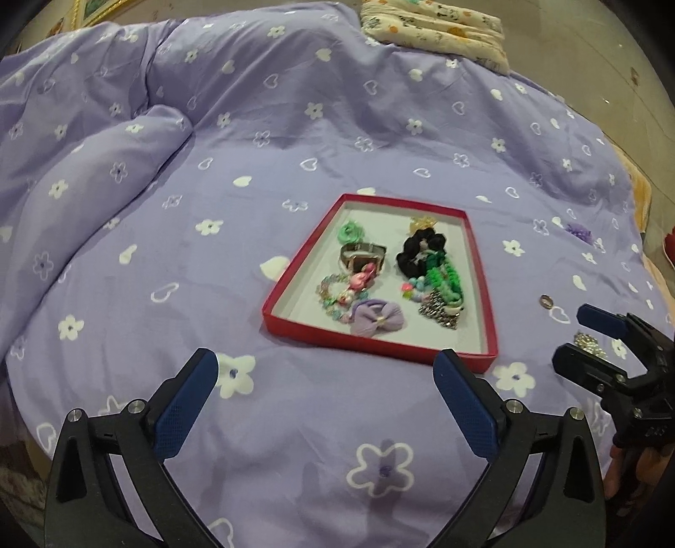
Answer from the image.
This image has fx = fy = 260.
From where this photo was taken, how far away is the surface at (114, 320)? Measure in inches. Reply in plain English.
The camera sees the surface at (114, 320) at a depth of 8.8 in.
From where this photo was taken, how far away is the surface at (215, 199)? Measure in inches. Reply in plain English.
The camera sees the surface at (215, 199) at a depth of 16.9 in.
From where this photo was taken, how far away is the surface at (436, 192)? Measure in inches. Reply in plain English.
The camera sees the surface at (436, 192) at a depth of 18.1 in.
From where this photo was taken, how far away is the surface at (460, 273)? Measure in inches. Reply in plain English.
The camera sees the surface at (460, 273) at a depth of 11.8 in.
From where this photo was taken, how far away is the surface at (481, 468)? Measure in inches. Reply in plain English.
The camera sees the surface at (481, 468) at a depth of 4.6 in.
From where this photo was taken, how far away is the surface at (195, 339)? Measure in inches. Reply in plain English.
The camera sees the surface at (195, 339) at a depth of 8.6 in.
Report the depth value at the surface at (283, 481). Measure in inches. Reply in plain English.
The surface at (283, 481) sits 5.3 in from the camera.
